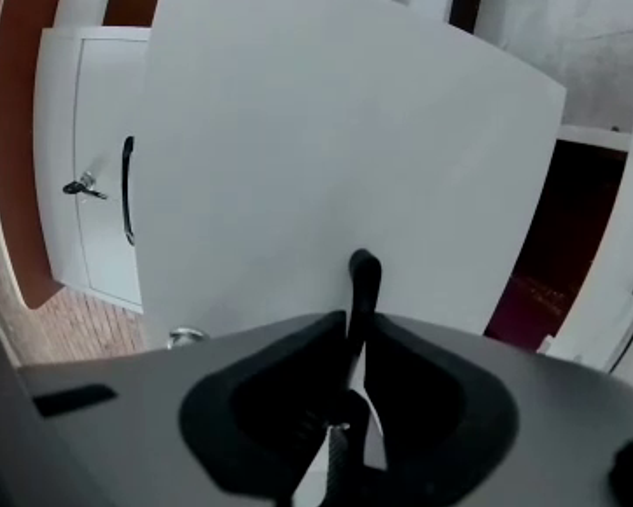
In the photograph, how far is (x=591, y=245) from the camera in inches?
6.04

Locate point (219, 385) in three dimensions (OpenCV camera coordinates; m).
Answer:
(-0.024, 0.032, 0.063)

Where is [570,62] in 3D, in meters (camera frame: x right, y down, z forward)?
(0.413, -0.288, 0.232)

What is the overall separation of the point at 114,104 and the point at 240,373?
0.919 ft

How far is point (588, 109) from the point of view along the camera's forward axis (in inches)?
8.87

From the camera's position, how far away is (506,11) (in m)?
0.354

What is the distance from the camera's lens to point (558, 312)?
0.614 feet

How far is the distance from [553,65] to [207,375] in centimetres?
59.2

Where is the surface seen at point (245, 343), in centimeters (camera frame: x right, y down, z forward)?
(-2.2, 2.9, 8.5)

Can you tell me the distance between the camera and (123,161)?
21.6 cm

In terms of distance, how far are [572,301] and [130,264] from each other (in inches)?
17.87

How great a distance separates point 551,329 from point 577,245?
8.3 centimetres

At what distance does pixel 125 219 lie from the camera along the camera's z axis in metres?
0.243

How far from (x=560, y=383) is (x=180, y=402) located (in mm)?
91

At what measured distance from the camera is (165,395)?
0.059m

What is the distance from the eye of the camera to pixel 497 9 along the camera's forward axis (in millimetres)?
383

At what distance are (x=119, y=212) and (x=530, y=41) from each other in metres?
0.743

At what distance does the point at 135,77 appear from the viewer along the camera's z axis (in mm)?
190
